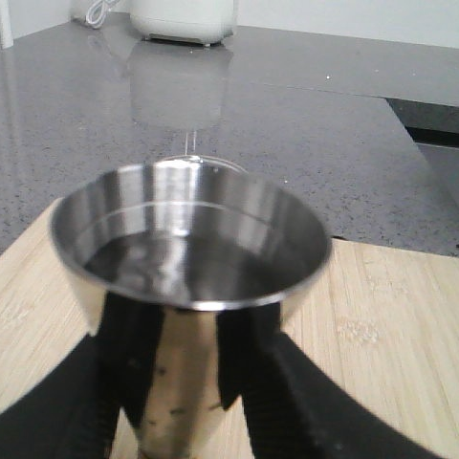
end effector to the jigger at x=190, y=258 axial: 12 millimetres
